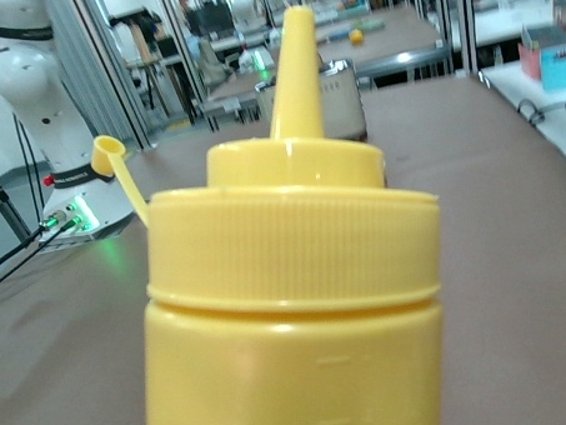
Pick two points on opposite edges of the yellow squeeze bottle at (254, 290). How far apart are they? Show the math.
Actual size ≈ 4.9 cm
Edges: (149, 290), (437, 290)
Size in the image = 437 − 149 = 288 px
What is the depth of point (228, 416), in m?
0.073
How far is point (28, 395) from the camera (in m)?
0.635
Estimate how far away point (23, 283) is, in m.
0.965
